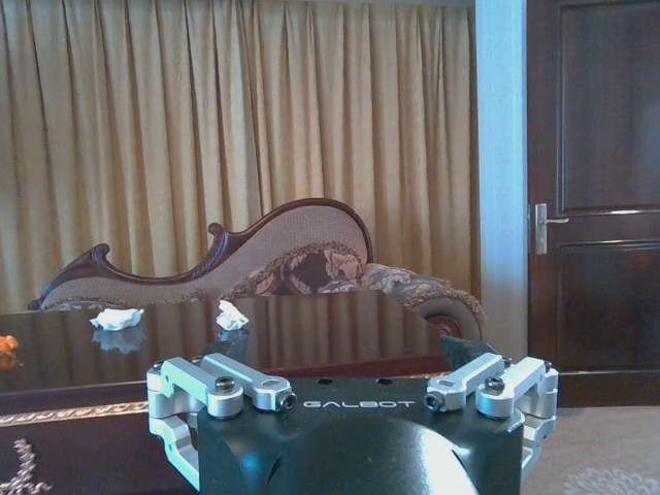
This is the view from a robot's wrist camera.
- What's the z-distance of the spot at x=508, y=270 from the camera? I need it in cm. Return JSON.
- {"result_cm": 214}
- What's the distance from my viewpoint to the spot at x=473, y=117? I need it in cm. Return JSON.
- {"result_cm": 280}
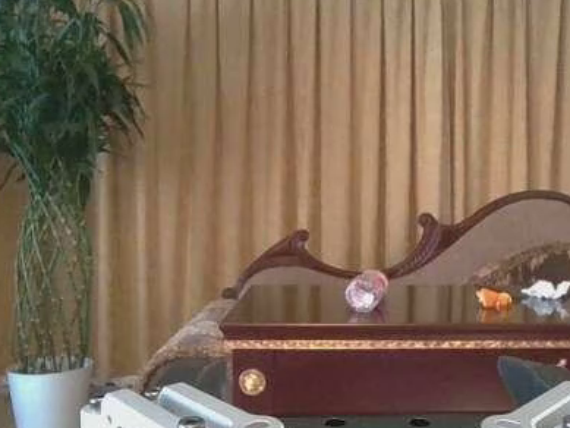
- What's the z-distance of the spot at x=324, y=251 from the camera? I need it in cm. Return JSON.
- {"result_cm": 308}
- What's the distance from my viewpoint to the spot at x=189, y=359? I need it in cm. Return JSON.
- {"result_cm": 161}
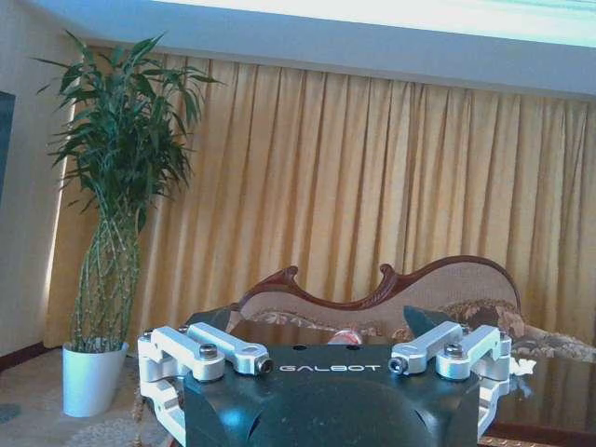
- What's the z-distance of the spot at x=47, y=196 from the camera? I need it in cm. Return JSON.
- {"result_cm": 260}
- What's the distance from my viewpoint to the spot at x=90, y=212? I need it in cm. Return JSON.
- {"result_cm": 273}
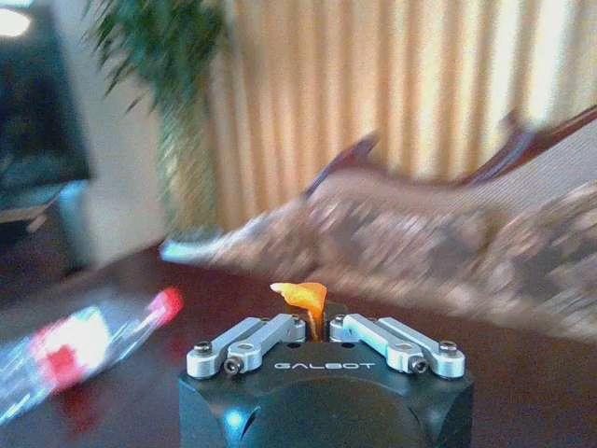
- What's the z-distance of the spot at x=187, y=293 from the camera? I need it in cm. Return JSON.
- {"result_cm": 53}
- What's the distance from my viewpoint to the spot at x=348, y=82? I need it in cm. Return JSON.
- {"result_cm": 213}
